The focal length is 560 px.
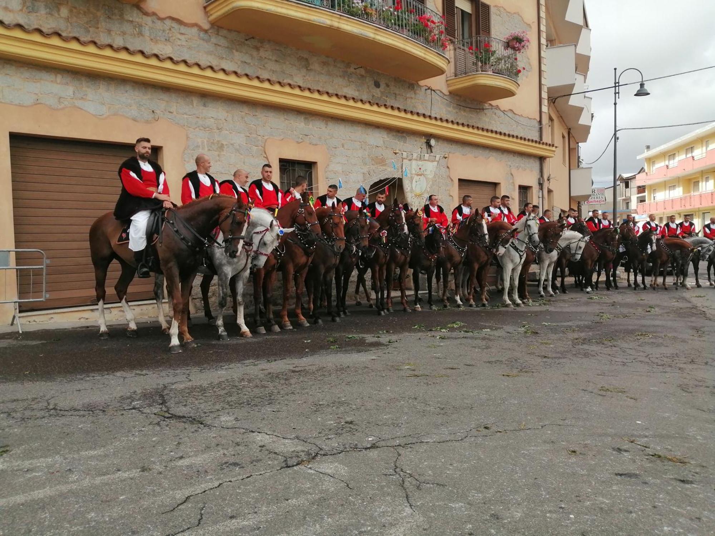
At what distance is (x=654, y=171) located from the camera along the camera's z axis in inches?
2436

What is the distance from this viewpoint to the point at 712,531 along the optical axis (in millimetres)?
2865

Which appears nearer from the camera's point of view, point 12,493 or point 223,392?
point 12,493

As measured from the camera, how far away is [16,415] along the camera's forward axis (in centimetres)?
463

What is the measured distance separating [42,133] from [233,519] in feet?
28.7

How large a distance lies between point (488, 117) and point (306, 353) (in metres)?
14.8

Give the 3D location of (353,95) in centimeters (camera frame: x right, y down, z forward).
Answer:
(-12, -463, 1486)

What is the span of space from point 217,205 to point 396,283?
8228mm

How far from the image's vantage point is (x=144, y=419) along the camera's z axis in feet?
14.8

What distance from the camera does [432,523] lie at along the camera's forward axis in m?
2.91

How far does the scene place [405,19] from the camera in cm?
1541

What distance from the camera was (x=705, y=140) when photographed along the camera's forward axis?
5141 cm

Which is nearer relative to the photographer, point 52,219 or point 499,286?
point 52,219

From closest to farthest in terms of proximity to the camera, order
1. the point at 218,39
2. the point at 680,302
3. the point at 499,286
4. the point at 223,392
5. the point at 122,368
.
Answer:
1. the point at 223,392
2. the point at 122,368
3. the point at 218,39
4. the point at 680,302
5. the point at 499,286

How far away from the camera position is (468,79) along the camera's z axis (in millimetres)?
17547

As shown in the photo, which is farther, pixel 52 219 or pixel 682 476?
pixel 52 219

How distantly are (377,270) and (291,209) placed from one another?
9.60 ft

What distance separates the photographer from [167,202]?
25.4ft

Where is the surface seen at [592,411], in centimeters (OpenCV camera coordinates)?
(206, 125, 486)

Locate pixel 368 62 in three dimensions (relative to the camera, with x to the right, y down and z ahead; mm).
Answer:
(302, -5511, 14898)

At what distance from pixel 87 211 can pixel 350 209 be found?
5275 mm

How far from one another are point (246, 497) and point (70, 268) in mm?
8368

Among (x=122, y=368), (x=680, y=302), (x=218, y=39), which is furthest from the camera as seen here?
(x=680, y=302)
